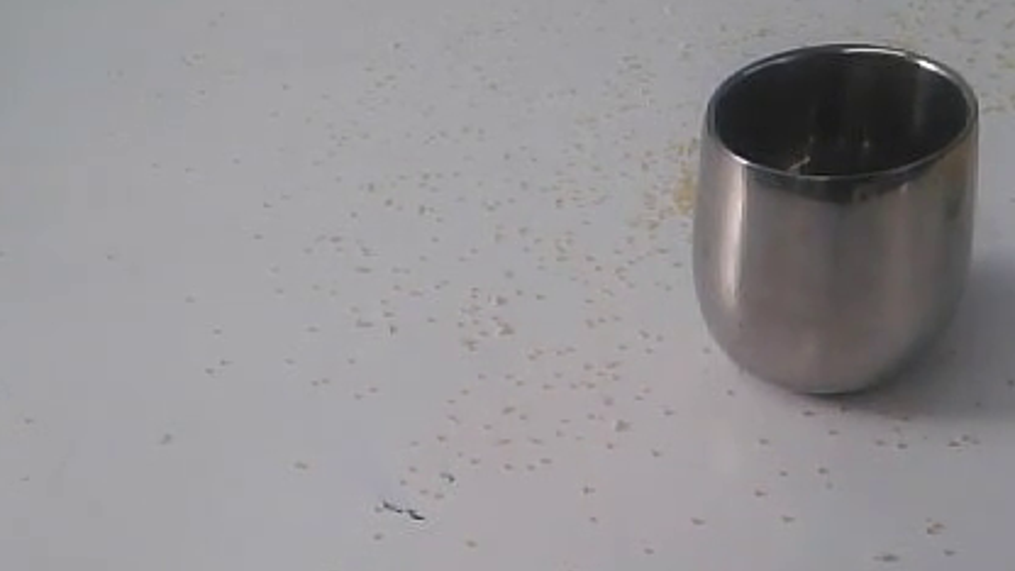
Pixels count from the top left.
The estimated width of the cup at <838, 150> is 2.8 inches.
